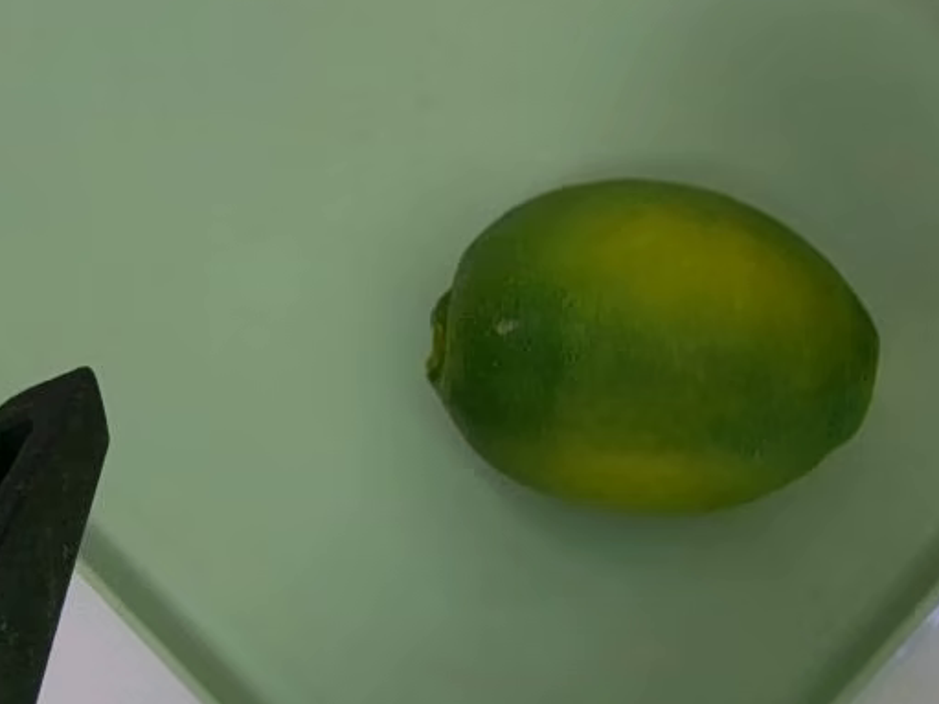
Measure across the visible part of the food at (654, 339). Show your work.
Physical span: about 6.2 cm
Endpoints: (623, 510), (682, 186)
Span in the image = sqrt((682 - 623)^2 + (510 - 186)^2) = 329 px
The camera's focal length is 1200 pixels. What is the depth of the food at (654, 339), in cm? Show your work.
Distance = focal length * physical span / span in the image = 1200 * 6.2 / 329 = 22.6 cm
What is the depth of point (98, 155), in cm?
31.4
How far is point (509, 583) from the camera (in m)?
0.271
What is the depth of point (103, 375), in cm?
30.3
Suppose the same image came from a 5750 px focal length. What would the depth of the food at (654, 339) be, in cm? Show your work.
Distance = focal length * physical span / span in the image = 5750 * 6.2 / 329 = 108.4 cm
